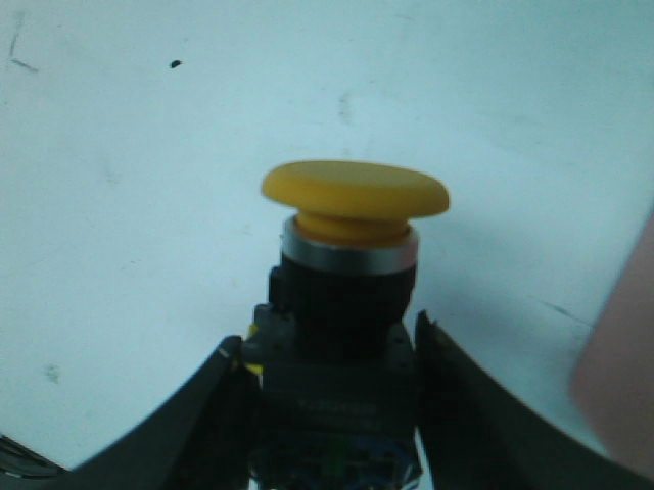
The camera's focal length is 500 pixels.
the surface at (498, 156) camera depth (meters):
0.251
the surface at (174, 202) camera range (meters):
0.272
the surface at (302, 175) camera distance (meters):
0.095
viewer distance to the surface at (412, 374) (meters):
0.091
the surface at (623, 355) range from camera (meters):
0.218
